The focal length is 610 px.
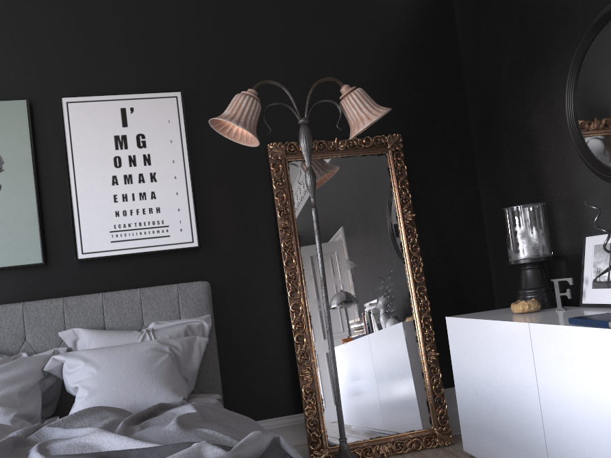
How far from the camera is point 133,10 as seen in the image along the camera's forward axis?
416 centimetres

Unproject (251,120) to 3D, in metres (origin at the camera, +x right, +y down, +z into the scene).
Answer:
(-0.31, -0.62, 3.48)

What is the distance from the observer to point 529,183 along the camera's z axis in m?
3.93

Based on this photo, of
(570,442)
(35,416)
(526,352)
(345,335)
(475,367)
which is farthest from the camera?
(345,335)

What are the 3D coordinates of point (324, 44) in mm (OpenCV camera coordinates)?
(136, -1333, 4422)

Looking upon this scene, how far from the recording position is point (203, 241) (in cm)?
409

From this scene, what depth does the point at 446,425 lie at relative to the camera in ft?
13.4

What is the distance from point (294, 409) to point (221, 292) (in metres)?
0.93

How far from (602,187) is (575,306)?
2.46ft

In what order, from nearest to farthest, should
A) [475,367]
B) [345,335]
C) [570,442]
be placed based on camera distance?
[570,442] → [475,367] → [345,335]

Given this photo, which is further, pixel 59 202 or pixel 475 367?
pixel 59 202

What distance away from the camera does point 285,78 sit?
4.33 metres

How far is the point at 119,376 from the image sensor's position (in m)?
3.16

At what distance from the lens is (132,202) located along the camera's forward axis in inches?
156

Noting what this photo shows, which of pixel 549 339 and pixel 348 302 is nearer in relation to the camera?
pixel 549 339

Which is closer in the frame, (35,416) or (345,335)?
(35,416)

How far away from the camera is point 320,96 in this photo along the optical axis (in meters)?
4.37

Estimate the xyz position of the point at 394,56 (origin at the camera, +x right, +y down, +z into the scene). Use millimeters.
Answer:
(656, -1275, 4528)

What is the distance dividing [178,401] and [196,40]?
2.45 meters

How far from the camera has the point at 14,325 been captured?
363 centimetres

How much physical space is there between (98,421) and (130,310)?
1147mm

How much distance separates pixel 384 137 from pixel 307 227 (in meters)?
0.89

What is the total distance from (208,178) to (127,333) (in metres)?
1.17
